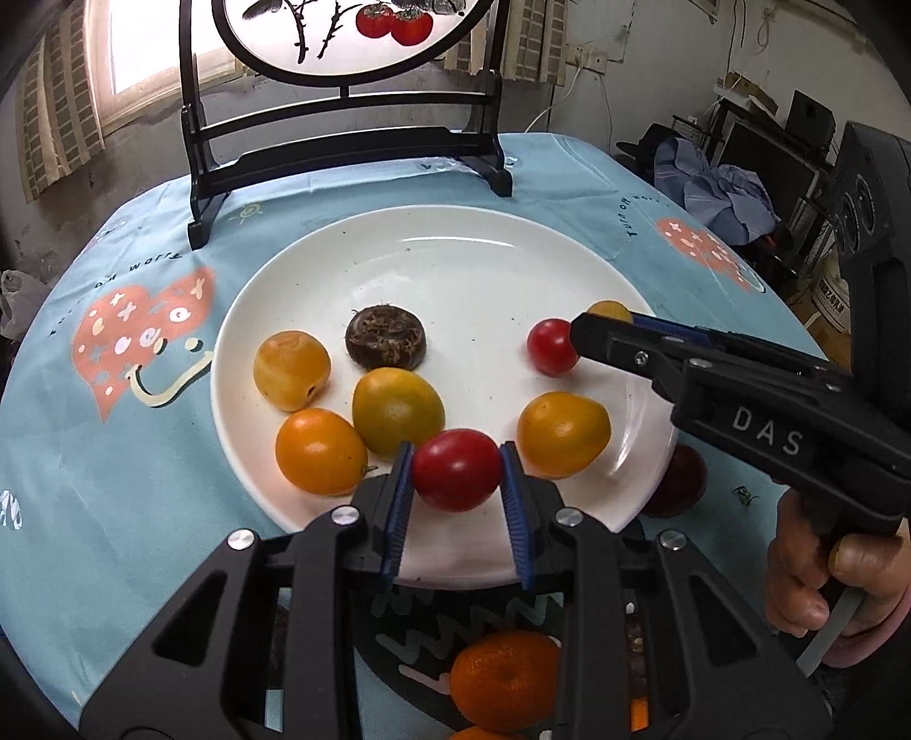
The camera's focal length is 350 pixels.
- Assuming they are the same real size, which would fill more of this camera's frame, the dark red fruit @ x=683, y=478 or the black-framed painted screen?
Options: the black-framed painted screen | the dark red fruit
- the dark red fruit
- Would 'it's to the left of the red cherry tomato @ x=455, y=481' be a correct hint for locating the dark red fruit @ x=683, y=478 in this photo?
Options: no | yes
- no
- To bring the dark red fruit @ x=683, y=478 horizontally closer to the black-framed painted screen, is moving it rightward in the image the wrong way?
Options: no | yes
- yes
